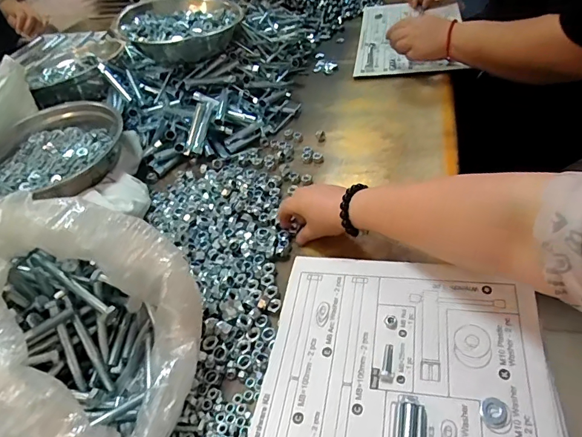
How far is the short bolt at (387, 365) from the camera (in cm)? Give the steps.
Edges: (387, 344), (386, 382)
True size ≈ 3.3 cm
Size in the image = √((387 - 386)² + (382 - 344)²) = 38 px
Focal length ≈ 420 px
Depth = focal length · true size / size in the image = 420 · 3.3 / 38 = 36.5 cm
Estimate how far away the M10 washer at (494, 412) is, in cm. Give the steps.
Edges: (494, 397), (494, 428)
True size ≈ 2.4 cm
Size in the image = 428 - 397 = 31 px
Depth = focal length · true size / size in the image = 420 · 2.4 / 31 = 32.5 cm
